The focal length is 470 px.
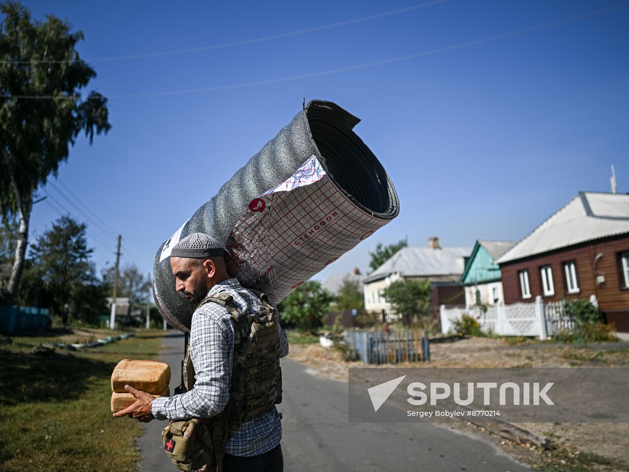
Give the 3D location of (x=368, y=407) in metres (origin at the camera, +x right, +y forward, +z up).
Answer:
(1.00, 8.63, -3.16)

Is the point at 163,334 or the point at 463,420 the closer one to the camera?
the point at 463,420

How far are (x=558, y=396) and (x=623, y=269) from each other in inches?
463

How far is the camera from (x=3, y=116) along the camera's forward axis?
20.9m

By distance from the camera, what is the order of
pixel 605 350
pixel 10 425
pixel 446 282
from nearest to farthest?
pixel 10 425 → pixel 605 350 → pixel 446 282

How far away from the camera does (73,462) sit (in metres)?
5.01

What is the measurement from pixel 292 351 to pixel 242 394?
19.7m

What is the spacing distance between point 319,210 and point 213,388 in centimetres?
96

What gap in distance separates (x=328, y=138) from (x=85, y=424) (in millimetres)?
5918

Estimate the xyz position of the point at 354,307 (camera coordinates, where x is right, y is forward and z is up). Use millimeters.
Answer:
(3951, 45904, -7036)

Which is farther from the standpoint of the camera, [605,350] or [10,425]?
[605,350]

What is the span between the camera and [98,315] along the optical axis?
167 ft

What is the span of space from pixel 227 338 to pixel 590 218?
21769mm

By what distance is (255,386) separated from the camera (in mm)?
2328

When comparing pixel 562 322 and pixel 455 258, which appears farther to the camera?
pixel 455 258

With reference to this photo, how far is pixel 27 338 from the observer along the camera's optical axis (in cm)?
2213

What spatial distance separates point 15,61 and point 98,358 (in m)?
15.6

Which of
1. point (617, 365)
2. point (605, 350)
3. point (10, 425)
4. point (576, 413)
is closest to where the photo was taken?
point (10, 425)

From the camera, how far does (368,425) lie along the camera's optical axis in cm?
724

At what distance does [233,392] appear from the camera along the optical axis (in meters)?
2.26

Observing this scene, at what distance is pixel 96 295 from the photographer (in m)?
47.2

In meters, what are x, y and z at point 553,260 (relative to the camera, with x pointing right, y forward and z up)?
(10.93, 21.25, -1.11)

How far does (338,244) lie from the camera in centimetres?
255
